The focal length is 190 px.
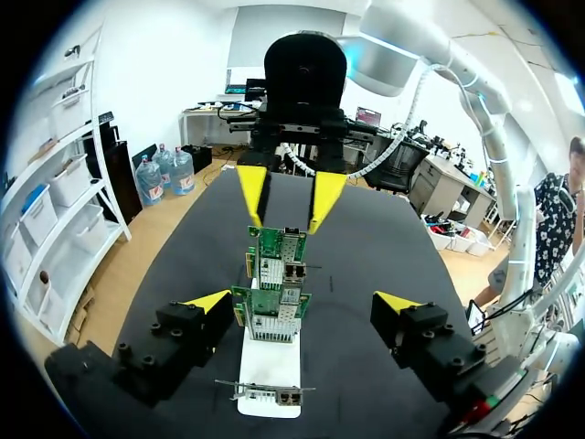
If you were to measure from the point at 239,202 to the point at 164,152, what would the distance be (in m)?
1.835

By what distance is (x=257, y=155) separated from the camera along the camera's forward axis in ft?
0.447

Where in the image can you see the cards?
(275, 284)

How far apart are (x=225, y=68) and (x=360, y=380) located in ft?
12.338

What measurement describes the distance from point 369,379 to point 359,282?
187 millimetres

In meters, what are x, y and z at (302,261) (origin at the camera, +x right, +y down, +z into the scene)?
(0.001, 0.072, 0.367)

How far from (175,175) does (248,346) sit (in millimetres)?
1898

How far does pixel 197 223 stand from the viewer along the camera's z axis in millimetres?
397

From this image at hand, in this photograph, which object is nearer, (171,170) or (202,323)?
(202,323)

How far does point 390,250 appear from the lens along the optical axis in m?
0.429

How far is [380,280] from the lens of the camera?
0.356 metres

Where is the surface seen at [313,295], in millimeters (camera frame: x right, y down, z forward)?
(21, 123, 312)

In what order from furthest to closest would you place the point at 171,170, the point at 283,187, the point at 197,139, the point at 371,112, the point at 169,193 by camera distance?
1. the point at 197,139
2. the point at 371,112
3. the point at 169,193
4. the point at 171,170
5. the point at 283,187

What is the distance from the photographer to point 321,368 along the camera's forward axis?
8.47 inches

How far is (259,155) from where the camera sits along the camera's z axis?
0.136 meters

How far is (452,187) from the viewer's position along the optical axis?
1502 millimetres

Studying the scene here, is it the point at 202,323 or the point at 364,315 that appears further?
the point at 364,315

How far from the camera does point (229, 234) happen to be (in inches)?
15.34
